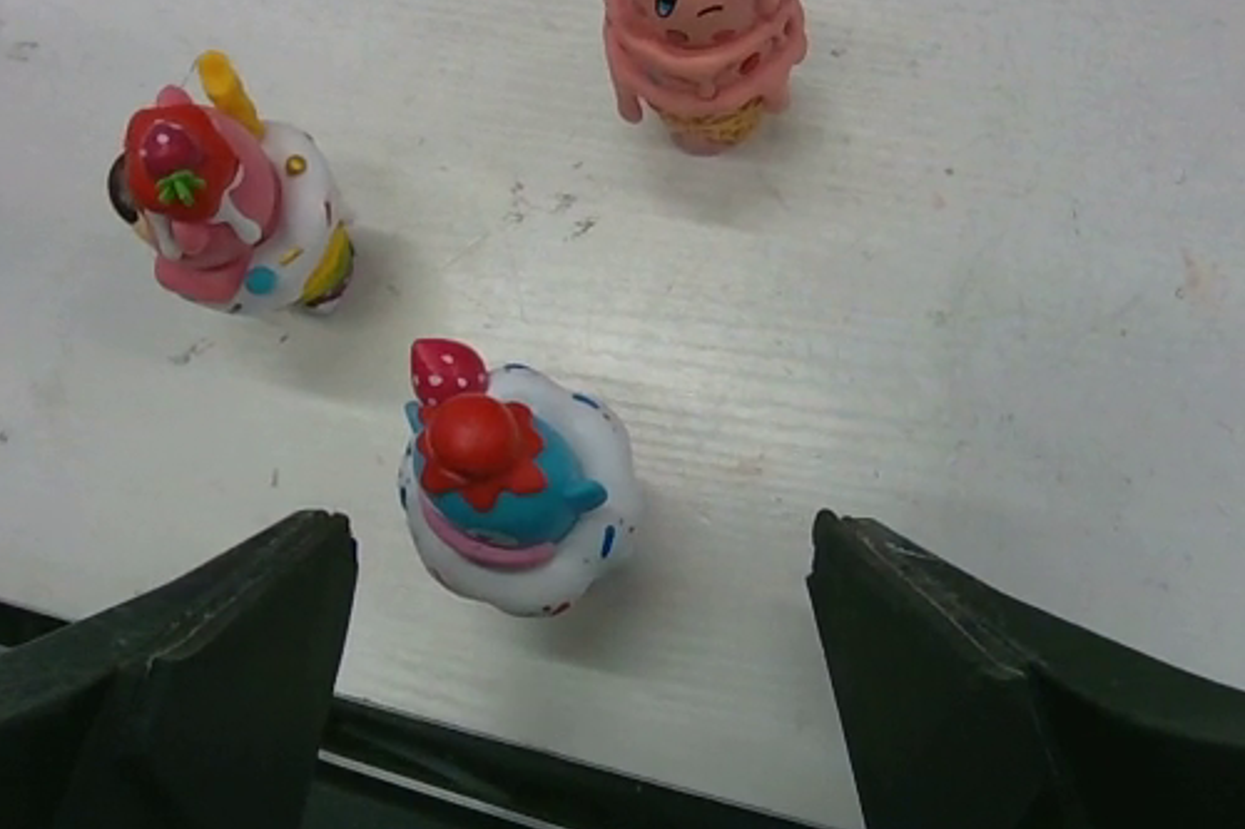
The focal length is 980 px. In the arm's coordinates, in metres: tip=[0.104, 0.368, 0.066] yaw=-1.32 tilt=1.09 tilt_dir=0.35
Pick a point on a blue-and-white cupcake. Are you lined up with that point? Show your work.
Blue-and-white cupcake: pixel (514, 479)
Where the gripper would land if it went straight down: (568, 498)
Gap right in the picture ≈ -0.007 m
Gap up in the picture ≈ 0.002 m
Picture right, in the arm's axes = (cos(yaw), sin(yaw)) = (cos(-1.32), sin(-1.32)) = (0.248, -0.969)
Picture up, in the arm's axes = (-sin(yaw), cos(yaw)) = (0.969, 0.248)
Move = gap right · picture right + gap up · picture up = -0.007 · (0.248, -0.969) + 0.002 · (0.969, 0.248) = (0.000, 0.007) m
New position = tip + move = (0.104, 0.368) + (0.000, 0.007) = (0.104, 0.375) m
Length of the move = √(0.000² + 0.007²) = 0.007 m
Lined up (within 0.02 m)? 0.007 < 0.02, so yes
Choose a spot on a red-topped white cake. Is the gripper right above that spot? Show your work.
Red-topped white cake: pixel (232, 217)
Where the gripper would land if it went straight down: (568, 498)
Gap right in the picture ≈ -0.061 m
Gap up in the picture ≈ 0.049 m
Picture right, in the arm's axes = (cos(yaw), sin(yaw)) = (cos(-1.32), sin(-1.32)) = (0.248, -0.969)
Picture up, in the arm's axes = (-sin(yaw), cos(yaw)) = (0.969, 0.248)
Move = gap right · picture right + gap up · picture up = -0.061 · (0.248, -0.969) + 0.049 · (0.969, 0.248) = (0.032, 0.071) m
New position = tip + move = (0.104, 0.368) + (0.032, 0.071) = (0.136, 0.439) m
Length of the move = √(0.032² + 0.071²) = 0.078 m
Lined up (within 0.02 m)? 0.078 ≥ 0.02, so no
